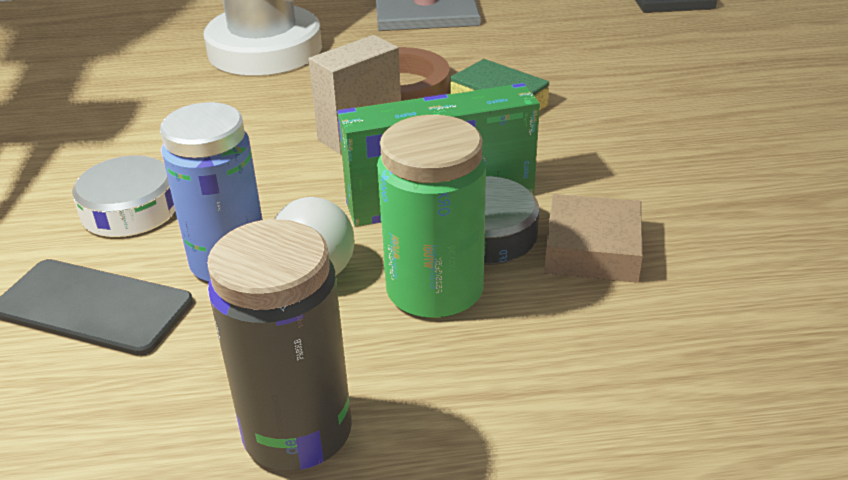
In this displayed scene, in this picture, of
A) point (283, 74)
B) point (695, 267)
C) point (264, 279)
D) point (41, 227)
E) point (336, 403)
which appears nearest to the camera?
point (264, 279)

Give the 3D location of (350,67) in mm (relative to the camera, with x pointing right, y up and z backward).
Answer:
(-67, 158, -806)

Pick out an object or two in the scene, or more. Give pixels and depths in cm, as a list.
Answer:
- jar (433, 214): 59.4 cm

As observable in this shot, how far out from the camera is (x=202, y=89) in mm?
966

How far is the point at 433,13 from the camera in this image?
108.1 centimetres

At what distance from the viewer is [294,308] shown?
0.471 m

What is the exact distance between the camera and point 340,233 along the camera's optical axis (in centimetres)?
66.2

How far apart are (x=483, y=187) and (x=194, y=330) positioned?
0.789 ft

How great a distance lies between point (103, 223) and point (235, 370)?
0.299 m

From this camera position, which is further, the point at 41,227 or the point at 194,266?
the point at 41,227

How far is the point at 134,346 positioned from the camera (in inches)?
24.79

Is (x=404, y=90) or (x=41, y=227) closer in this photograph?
(x=41, y=227)

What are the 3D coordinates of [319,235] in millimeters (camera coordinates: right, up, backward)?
(-59, 3, -495)

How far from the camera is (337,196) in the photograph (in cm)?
79.2

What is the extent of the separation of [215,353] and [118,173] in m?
0.225

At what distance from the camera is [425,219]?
0.597 metres

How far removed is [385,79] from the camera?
84.1 cm

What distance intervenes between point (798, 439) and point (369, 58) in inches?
19.17
